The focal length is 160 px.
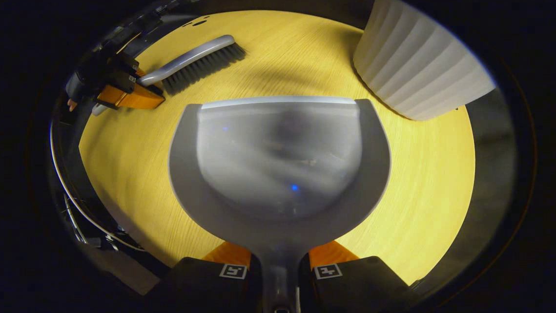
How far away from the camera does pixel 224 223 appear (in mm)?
116

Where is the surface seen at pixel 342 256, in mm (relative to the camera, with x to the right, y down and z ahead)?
(42, 73, 75)

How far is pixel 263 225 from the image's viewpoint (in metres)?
0.130

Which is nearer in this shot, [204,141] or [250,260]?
[250,260]

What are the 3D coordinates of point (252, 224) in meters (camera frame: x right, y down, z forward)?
(-0.024, 0.070, 0.129)

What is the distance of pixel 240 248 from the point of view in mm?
93

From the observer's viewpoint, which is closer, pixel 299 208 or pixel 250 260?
pixel 250 260

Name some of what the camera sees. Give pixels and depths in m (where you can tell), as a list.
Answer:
- broom (195, 59)
- grey dustpan (277, 164): 0.154 m
- dark scraps (199, 22)

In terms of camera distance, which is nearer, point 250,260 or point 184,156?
point 250,260

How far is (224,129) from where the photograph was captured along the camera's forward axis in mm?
161

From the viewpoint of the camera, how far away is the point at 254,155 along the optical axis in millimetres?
156

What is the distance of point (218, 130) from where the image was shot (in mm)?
161

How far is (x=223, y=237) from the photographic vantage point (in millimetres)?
99

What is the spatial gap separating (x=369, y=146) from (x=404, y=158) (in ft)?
0.264

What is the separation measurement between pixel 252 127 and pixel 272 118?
23 millimetres

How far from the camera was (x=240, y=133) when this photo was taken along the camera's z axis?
0.160 metres

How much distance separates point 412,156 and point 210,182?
0.264 m
